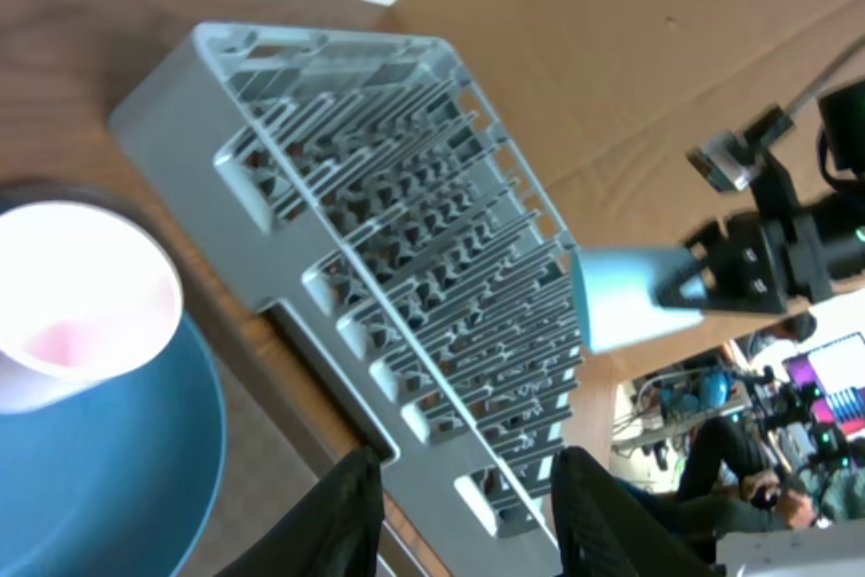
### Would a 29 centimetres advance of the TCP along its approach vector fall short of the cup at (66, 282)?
no

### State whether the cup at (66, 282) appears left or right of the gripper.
left

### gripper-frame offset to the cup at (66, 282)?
18.1 centimetres to the left, 2.7 centimetres down and 13.8 centimetres forward

